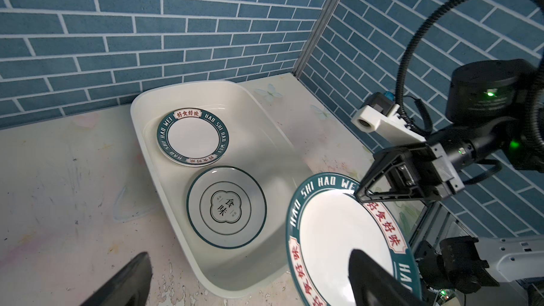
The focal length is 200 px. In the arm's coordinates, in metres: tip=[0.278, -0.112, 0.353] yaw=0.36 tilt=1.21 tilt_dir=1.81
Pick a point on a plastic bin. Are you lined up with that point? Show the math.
Plastic bin: pixel (143, 146)
Where the gripper would land if lowered vertically: below the picture
Error right in the picture ~ -0.137 m
Error up in the picture ~ 0.238 m
Picture right, in the arm's axes = (cos(yaw), sin(yaw)) = (cos(0.36), sin(0.36)) = (0.936, 0.352)
Picture up, in the arm's axes = (-sin(yaw), cos(yaw)) = (-0.352, 0.936)
Move = error right * picture right + error up * picture up = -0.137 * (0.936, 0.352) + 0.238 * (-0.352, 0.936) = (-0.212, 0.175) m
Target = tip + move = (0.278, -0.112) + (-0.212, 0.175) = (0.066, 0.063) m
Length of the move = sqrt((-0.212)**2 + 0.175**2) = 0.275 m
Lined up (within 0.02 m)? 0.275 >= 0.02, so no
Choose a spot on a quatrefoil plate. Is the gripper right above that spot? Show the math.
Quatrefoil plate: pixel (226, 211)
Where the gripper would land if lowered vertically: below the picture
Error right in the picture ~ 0.050 m
Error up in the picture ~ 0.169 m
Picture right, in the arm's axes = (cos(yaw), sin(yaw)) = (cos(0.36), sin(0.36)) = (0.936, 0.352)
Picture up, in the arm's axes = (-sin(yaw), cos(yaw)) = (-0.352, 0.936)
Move = error right * picture right + error up * picture up = 0.050 * (0.936, 0.352) + 0.169 * (-0.352, 0.936) = (-0.013, 0.176) m
Target = tip + move = (0.278, -0.112) + (-0.013, 0.176) = (0.265, 0.064) m
Length of the move = sqrt((-0.013)**2 + 0.176**2) = 0.176 m
Lined up (within 0.02 m)? 0.176 >= 0.02, so no
